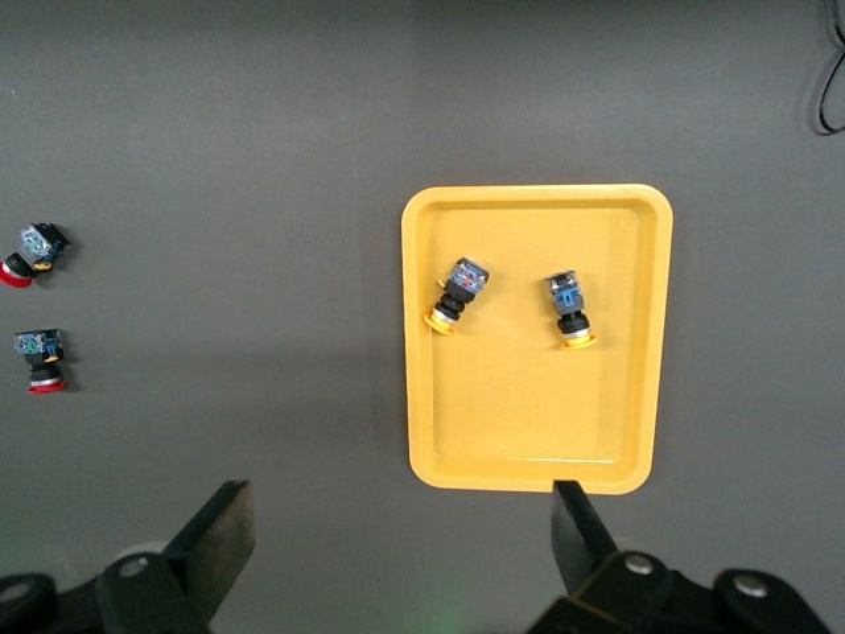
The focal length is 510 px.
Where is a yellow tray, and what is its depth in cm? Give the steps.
Position in the image: (511, 412)
Endpoints: (536, 186), (536, 490)
Span in pixels = 490 - 186 = 304 px
True span ≈ 33.3 cm
Distance from the camera = focal length × true span / span in pixels = 510 × 33.3 / 304 = 55.9 cm
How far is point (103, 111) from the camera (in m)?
0.563
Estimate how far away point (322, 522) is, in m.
0.651
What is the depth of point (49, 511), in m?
0.699
